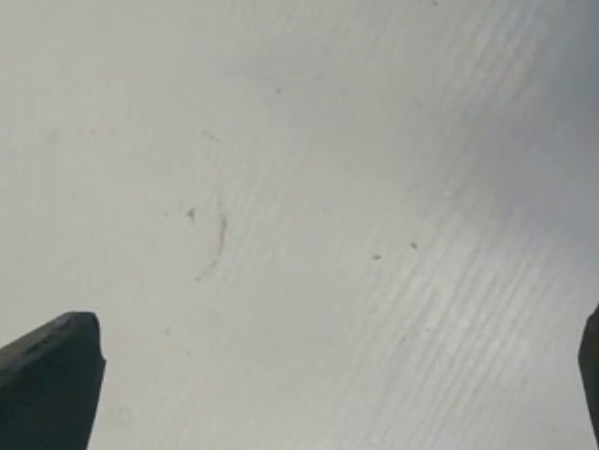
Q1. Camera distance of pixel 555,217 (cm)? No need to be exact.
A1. 30 cm

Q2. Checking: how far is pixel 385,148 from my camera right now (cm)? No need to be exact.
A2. 32 cm

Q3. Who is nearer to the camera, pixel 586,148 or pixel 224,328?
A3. pixel 586,148

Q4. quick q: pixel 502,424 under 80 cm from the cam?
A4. yep

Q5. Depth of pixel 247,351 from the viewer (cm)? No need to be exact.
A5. 37 cm

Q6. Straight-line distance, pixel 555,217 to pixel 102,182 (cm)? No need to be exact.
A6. 20 cm

